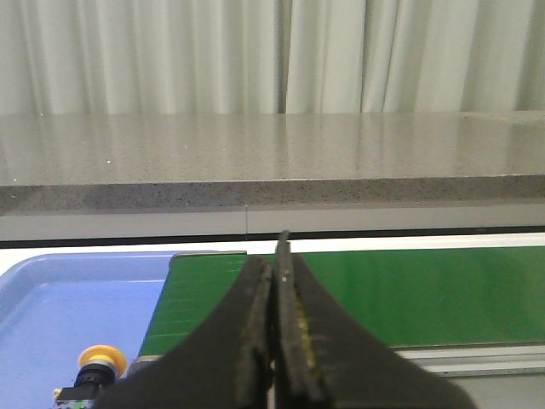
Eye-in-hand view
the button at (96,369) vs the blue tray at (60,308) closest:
The button
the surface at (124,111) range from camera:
45.9 in
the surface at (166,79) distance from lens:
44.2 in
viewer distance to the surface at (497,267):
16.0 in
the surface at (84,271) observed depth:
19.8 in
